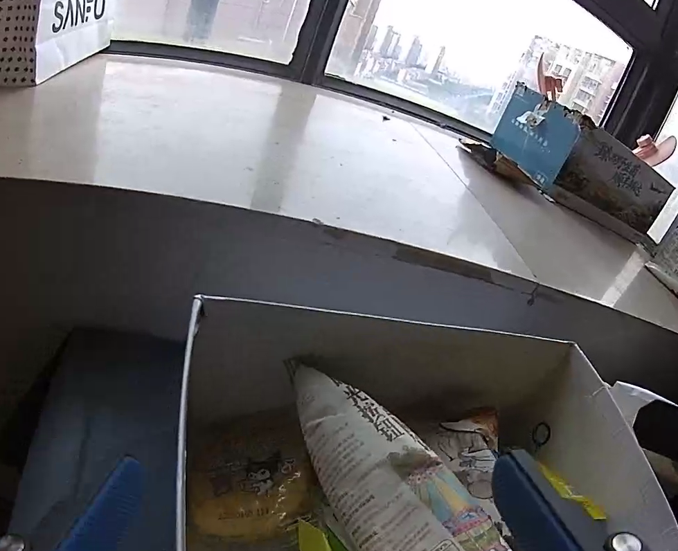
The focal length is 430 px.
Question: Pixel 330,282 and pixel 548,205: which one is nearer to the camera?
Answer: Pixel 330,282.

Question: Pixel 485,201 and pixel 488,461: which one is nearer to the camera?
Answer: Pixel 488,461.

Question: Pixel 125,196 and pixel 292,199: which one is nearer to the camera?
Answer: Pixel 125,196.

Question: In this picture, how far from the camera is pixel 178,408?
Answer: 28.3cm or so.

